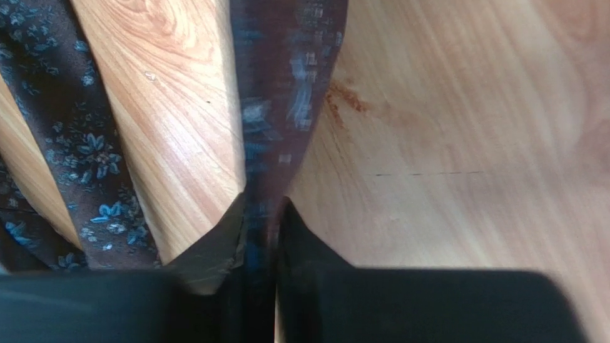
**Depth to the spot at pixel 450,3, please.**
~104 millimetres.

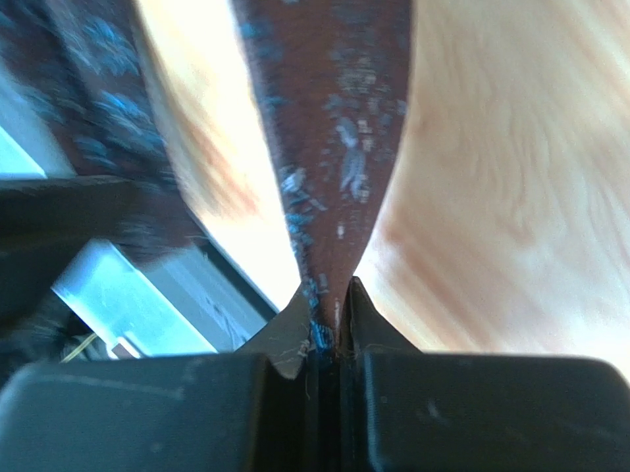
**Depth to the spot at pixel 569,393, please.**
~31 millimetres.

